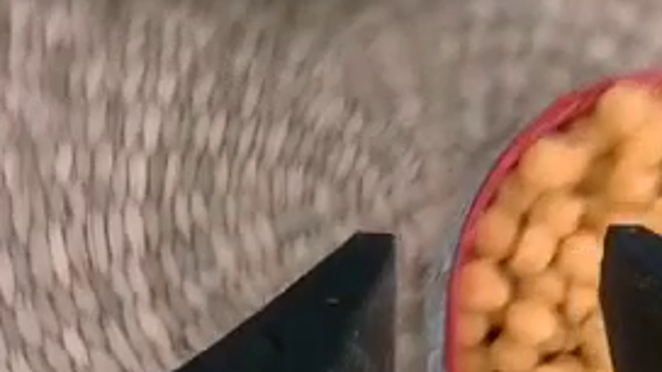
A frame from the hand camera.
The z-distance from the camera to the point at <307, 154> is 22.0 centimetres.
Straight-line distance, the point at <324, 110> to the point at <81, 154>: 6.4 centimetres.
The point at <81, 154> has a depth from the camera of 21.0 centimetres.
The point at <446, 1> appears at a camera distance of 23.7 centimetres.
The distance from the camera to the point at <259, 181> is 21.7 centimetres.
The point at <324, 110> appears at a camera distance of 22.3 centimetres.
The point at <580, 358> appears at a camera distance of 16.5 centimetres.
From the lens, the point at <570, 35> is about 24.3 centimetres away.
